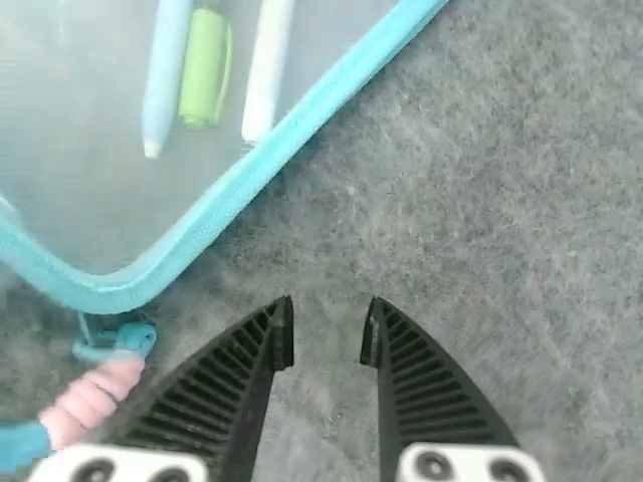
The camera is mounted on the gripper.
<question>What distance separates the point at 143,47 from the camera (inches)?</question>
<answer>6.8 inches</answer>
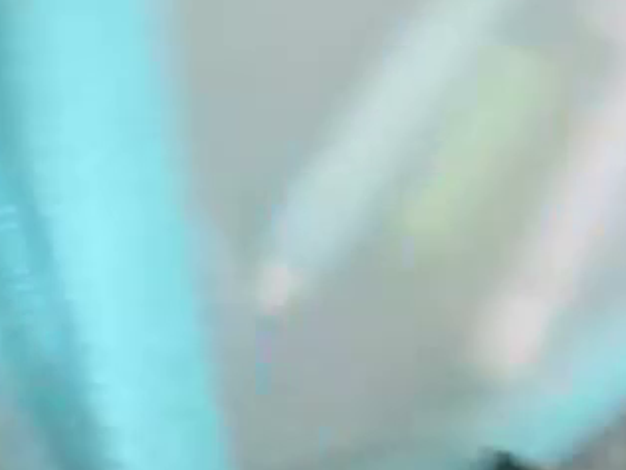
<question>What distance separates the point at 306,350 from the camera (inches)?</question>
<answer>6.3 inches</answer>
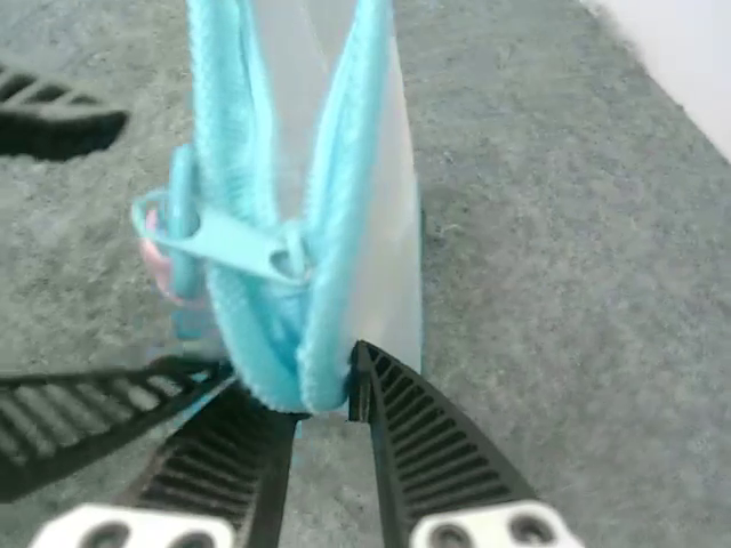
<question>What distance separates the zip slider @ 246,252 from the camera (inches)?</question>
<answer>3.5 inches</answer>
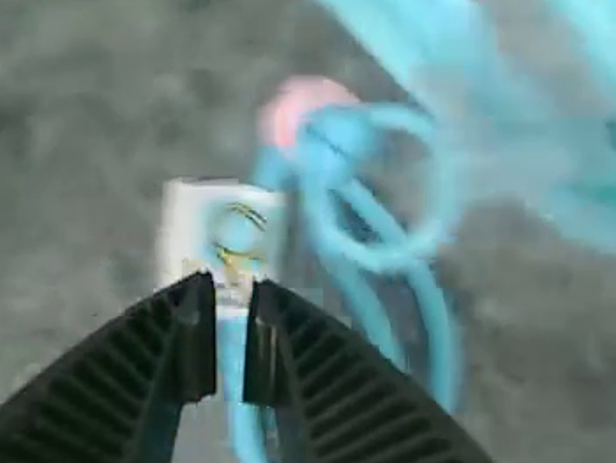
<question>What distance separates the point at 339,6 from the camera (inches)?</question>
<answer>6.8 inches</answer>
